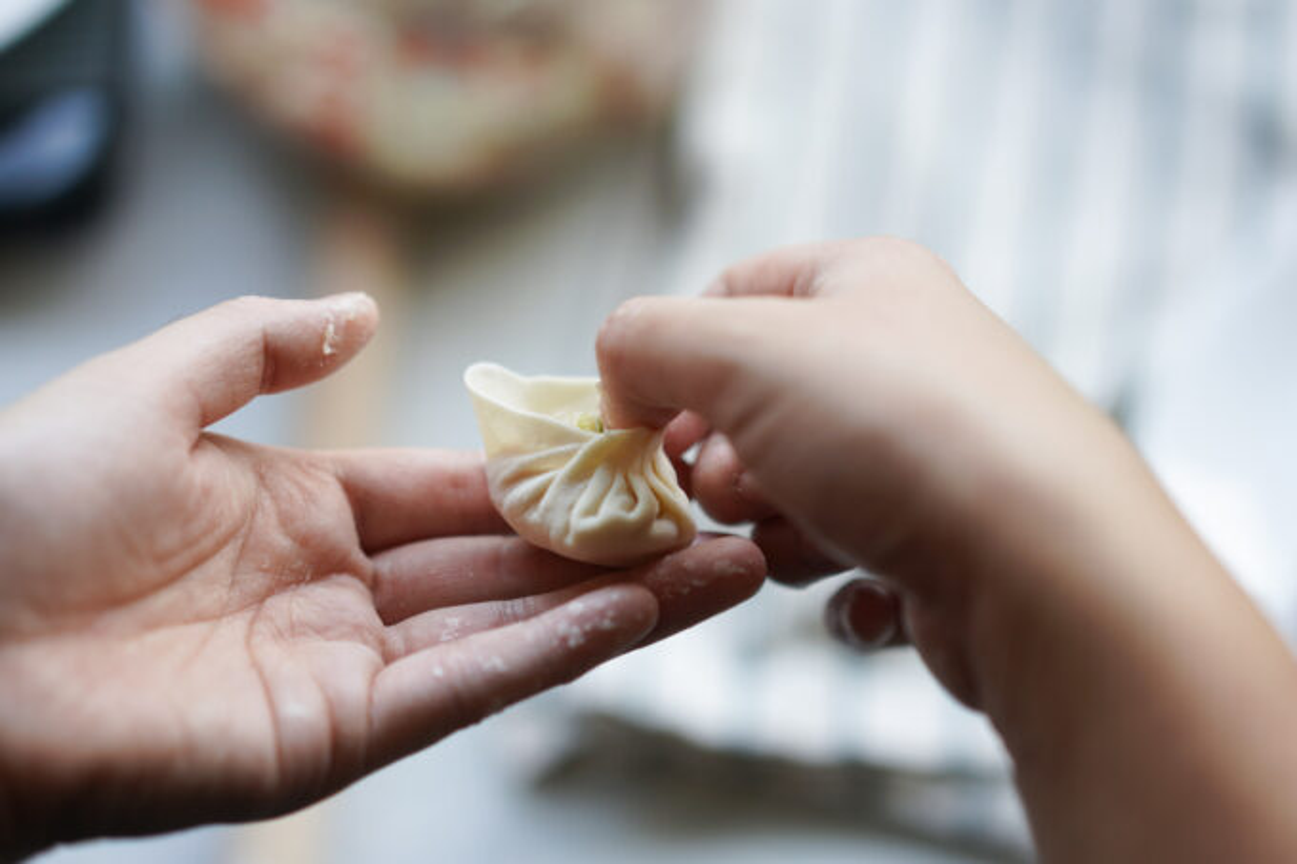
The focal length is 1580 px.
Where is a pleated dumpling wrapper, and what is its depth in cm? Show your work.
Location: (575, 472)
Endpoints: (464, 378), (672, 550)
Span in the image = √((672 - 464)² + (550 - 378)²) = 270 px
Actual span ≈ 5.0 cm
Depth = focal length · actual span / span in the image = 1580 · 5.0 / 270 = 29.3 cm
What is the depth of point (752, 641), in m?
0.382
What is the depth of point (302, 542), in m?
0.291
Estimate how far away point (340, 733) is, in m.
0.260
